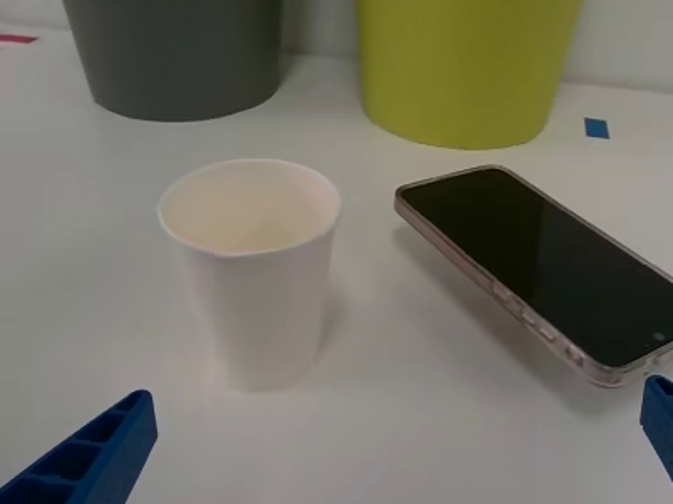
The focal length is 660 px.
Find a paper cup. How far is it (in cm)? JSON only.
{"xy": [255, 257], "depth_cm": 23.6}
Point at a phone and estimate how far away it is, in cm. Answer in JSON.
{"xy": [610, 313], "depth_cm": 28.8}
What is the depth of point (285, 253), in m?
0.241
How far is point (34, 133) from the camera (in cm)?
48.1
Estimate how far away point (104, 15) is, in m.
0.466
